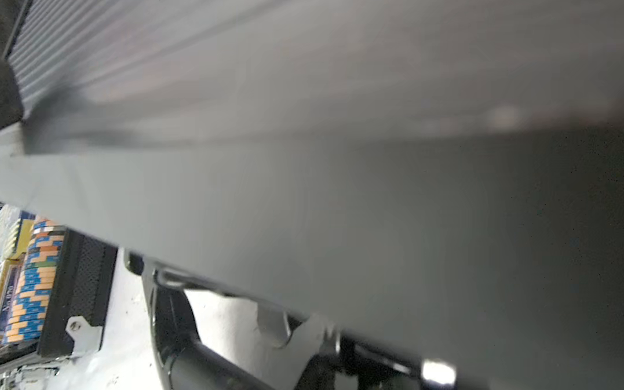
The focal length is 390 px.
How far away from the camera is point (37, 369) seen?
339 millimetres

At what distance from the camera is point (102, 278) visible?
32.3 cm

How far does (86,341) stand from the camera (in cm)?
30.9

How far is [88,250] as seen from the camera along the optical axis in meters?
0.322

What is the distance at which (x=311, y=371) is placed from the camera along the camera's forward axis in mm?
89

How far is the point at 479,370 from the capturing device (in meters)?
0.041
